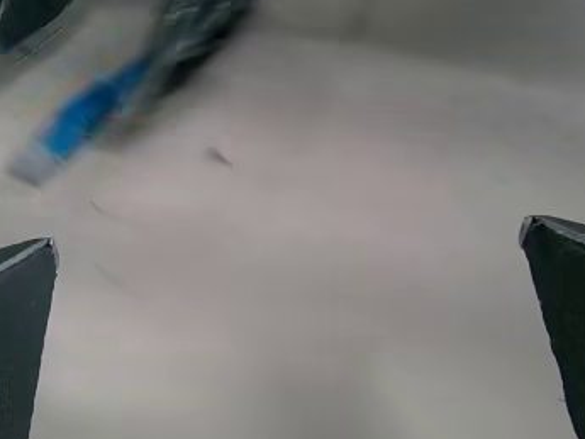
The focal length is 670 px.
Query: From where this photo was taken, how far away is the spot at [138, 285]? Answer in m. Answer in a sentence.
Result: In camera coordinates, the spot at [138, 285] has a depth of 0.16 m.
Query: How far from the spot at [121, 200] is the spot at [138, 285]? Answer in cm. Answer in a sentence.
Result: A straight line from the spot at [138, 285] to the spot at [121, 200] would be 3 cm long.
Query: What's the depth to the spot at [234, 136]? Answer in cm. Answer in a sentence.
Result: From the lens, the spot at [234, 136] is about 19 cm away.
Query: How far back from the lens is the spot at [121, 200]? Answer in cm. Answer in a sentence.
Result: The distance between the lens and the spot at [121, 200] is 17 cm.
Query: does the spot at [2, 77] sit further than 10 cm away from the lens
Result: Yes.
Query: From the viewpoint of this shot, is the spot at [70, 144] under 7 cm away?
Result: No.
